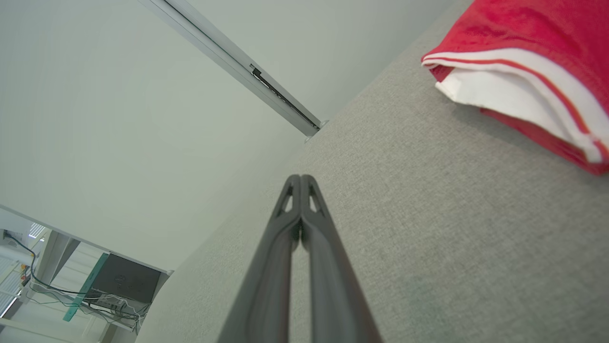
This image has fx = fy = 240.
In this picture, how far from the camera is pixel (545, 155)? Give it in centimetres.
Seen from the camera, pixel (545, 155) lies at a depth of 13.6 centimetres.

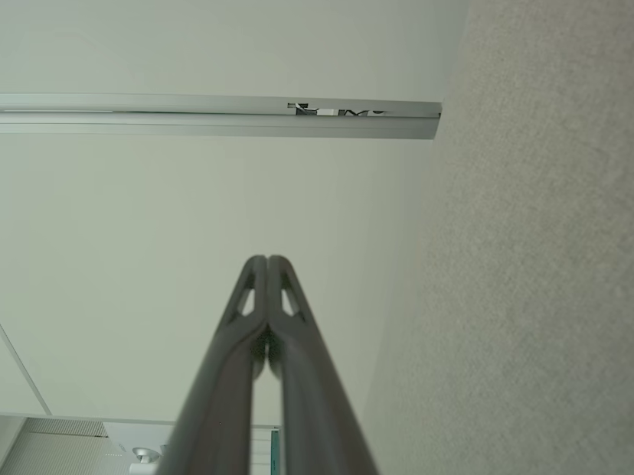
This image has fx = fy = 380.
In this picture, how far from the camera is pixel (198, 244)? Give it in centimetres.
Seen from the camera, pixel (198, 244) lies at a depth of 77.0 centimetres.

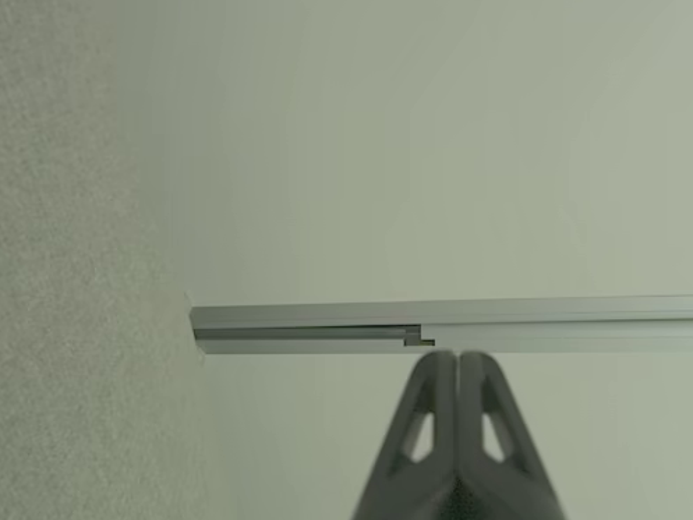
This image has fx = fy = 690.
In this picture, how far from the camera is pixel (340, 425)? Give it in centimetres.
Seen from the camera, pixel (340, 425) lies at a depth of 81.5 centimetres.

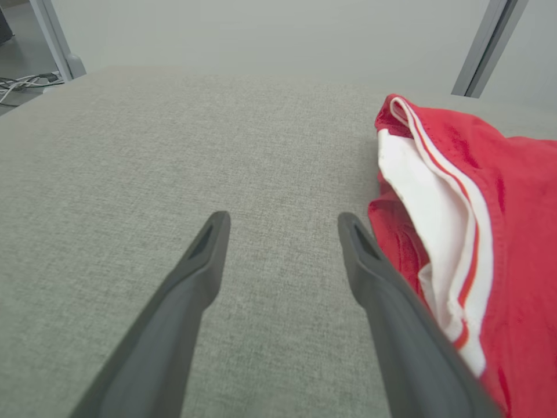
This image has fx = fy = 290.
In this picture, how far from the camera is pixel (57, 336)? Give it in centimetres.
Seen from the camera, pixel (57, 336) lies at a depth of 13.4 centimetres.

